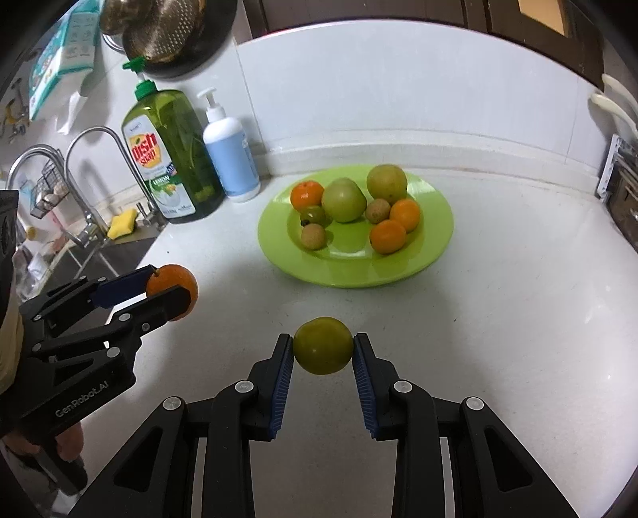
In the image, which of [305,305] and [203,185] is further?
[203,185]

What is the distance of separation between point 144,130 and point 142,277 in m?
0.241

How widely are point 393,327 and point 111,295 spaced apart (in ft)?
0.711

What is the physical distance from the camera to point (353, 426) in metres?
0.143

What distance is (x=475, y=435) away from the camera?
49 mm

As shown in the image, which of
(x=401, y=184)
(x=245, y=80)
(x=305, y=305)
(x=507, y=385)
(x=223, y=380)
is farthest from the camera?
(x=245, y=80)

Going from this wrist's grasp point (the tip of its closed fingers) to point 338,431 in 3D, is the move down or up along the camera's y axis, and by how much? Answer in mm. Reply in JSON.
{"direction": "down", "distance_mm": 71}

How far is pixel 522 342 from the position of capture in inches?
5.97

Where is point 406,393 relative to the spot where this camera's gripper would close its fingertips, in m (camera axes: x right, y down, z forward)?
(0.027, 0.003, -0.058)

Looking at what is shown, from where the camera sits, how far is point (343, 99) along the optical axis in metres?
0.300

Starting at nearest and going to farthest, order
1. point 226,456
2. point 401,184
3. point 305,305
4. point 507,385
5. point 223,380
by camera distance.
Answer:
1. point 226,456
2. point 507,385
3. point 223,380
4. point 305,305
5. point 401,184

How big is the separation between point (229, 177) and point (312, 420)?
1.072ft

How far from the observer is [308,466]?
128 mm

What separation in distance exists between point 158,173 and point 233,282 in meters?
0.215

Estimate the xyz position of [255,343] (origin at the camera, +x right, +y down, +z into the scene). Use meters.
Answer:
(-0.057, 0.060, 0.199)

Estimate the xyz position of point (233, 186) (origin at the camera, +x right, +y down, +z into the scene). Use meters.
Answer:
(-0.134, -0.131, 0.336)

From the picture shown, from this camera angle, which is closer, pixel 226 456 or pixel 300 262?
pixel 226 456

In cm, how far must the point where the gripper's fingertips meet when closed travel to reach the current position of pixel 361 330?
7.0

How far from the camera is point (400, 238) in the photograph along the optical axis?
21.7 centimetres

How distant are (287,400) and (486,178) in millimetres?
415

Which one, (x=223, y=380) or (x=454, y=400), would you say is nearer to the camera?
(x=454, y=400)

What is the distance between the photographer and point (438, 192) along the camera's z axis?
266 millimetres

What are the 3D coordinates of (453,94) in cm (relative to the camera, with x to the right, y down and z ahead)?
(19.7, -27.1, 25.7)

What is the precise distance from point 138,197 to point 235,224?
377 mm

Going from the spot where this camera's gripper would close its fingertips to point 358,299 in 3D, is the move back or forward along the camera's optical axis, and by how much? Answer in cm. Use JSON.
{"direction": "forward", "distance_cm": 8.3}

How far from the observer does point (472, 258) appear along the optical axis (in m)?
0.220

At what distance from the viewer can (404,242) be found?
22.2 cm
